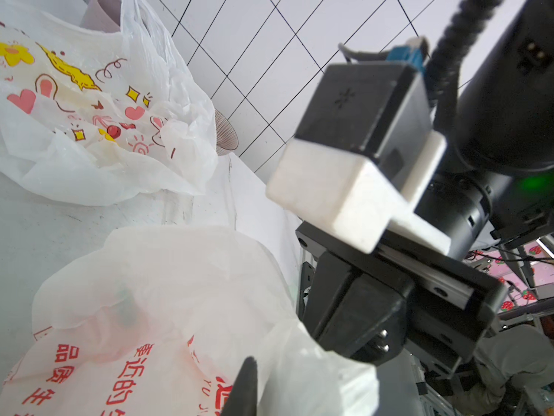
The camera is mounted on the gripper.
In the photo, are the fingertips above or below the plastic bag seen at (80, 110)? below
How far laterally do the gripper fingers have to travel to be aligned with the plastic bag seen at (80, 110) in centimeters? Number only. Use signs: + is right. -24.1
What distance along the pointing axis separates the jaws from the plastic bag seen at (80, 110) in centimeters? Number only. 28.7
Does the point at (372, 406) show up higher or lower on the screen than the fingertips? lower
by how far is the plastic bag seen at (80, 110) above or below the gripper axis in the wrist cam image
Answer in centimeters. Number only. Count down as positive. -6.5
